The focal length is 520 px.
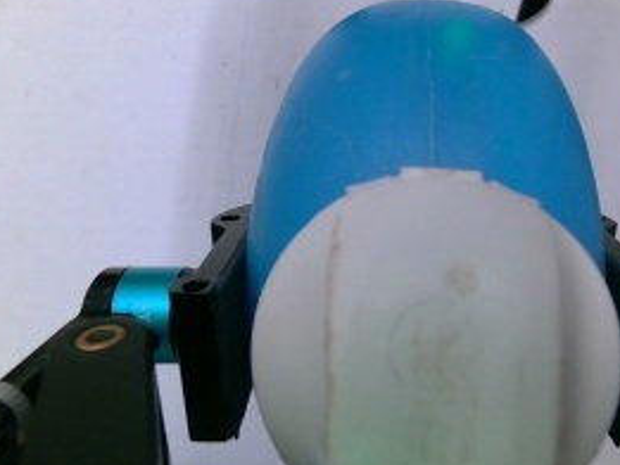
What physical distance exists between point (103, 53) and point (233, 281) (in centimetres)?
34.0

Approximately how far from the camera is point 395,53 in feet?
0.283

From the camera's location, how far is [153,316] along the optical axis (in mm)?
84

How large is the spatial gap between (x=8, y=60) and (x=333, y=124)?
384 millimetres

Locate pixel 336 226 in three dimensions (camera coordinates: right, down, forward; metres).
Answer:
(0.003, -0.001, 0.062)

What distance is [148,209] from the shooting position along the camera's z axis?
1.202 feet

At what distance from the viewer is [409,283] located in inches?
2.15

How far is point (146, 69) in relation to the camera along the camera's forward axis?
0.366 metres

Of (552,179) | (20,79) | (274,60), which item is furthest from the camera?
(20,79)

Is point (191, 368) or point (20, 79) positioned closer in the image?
point (191, 368)

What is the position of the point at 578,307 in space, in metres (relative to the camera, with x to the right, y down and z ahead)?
(0.034, 0.009, 0.062)

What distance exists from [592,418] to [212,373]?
0.179 feet

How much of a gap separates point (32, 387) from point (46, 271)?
338 millimetres

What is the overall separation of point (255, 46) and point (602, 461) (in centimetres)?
36.0

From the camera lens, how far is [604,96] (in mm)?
317

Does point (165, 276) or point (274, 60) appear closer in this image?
point (165, 276)

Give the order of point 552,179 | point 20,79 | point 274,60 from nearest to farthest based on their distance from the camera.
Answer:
point 552,179, point 274,60, point 20,79

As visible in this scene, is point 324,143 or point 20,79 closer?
point 324,143

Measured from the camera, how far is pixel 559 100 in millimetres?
84

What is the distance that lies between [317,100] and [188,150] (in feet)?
0.947

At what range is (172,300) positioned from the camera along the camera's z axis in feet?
0.262

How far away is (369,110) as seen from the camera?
8.0cm

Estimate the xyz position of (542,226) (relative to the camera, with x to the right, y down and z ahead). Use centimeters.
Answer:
(2.8, -0.1, 5.9)
